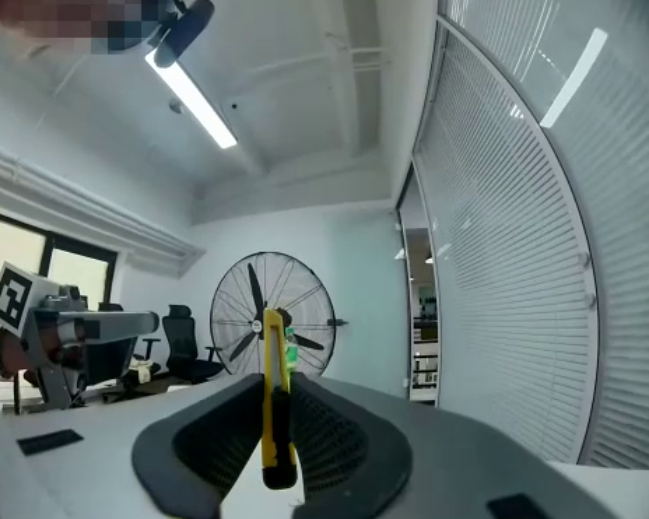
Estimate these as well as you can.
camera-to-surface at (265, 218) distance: 2.91 m
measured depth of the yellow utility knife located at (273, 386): 0.10 m
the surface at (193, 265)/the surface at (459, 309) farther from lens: The surface at (193, 265)
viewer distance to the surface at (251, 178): 3.21 m
